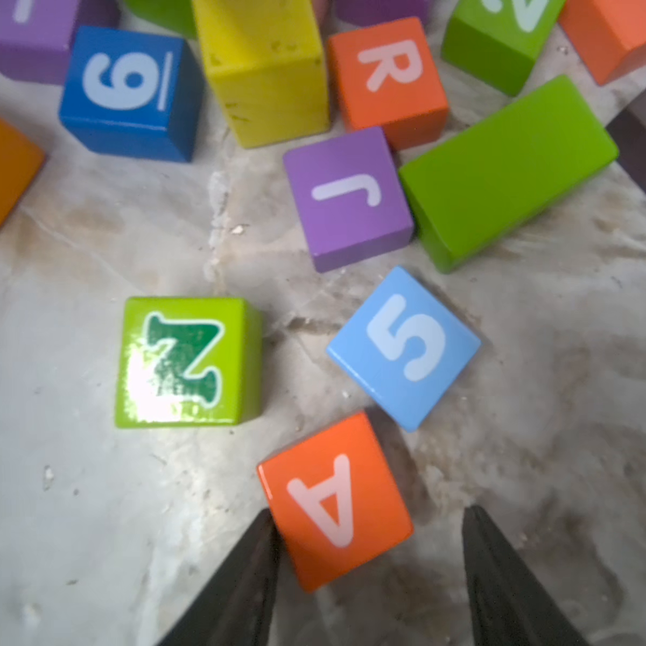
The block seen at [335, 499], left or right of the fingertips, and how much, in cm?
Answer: Left by 1.0 cm.
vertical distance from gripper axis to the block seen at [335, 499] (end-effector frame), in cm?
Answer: Up by 1.4 cm.
